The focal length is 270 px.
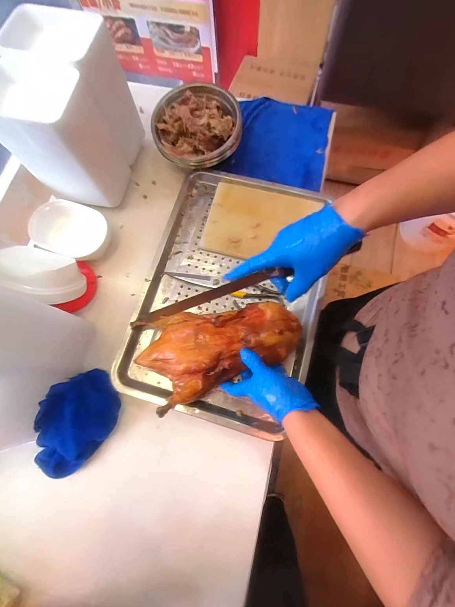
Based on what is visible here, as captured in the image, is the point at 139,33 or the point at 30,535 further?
the point at 139,33

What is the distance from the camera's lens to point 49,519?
0.471m

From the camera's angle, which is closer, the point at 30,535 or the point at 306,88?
the point at 30,535

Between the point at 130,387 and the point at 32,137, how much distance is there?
1.469 ft

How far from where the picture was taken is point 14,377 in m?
0.390

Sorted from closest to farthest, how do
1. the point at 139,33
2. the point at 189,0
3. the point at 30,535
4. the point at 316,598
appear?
the point at 30,535, the point at 316,598, the point at 189,0, the point at 139,33

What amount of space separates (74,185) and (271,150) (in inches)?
17.51

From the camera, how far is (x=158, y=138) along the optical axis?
586 mm

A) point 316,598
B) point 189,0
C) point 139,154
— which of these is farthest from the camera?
point 189,0

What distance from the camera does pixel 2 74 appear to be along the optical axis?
46.2 cm

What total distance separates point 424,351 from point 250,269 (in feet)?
0.662

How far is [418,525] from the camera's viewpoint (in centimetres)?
27.6

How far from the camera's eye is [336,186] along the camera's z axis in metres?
1.527

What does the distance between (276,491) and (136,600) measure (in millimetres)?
855

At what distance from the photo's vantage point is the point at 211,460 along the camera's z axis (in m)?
0.502

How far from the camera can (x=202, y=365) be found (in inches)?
17.10

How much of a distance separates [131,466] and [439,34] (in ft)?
4.502

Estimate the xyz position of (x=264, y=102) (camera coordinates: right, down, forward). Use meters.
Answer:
(0.094, -0.509, 0.692)

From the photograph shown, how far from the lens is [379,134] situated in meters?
1.252

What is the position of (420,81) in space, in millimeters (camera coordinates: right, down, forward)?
(707, -813, 1001)

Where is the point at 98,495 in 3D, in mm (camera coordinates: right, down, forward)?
(-226, 335, 478)

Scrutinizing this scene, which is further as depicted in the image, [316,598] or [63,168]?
[316,598]

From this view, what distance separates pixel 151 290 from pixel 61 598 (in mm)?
522
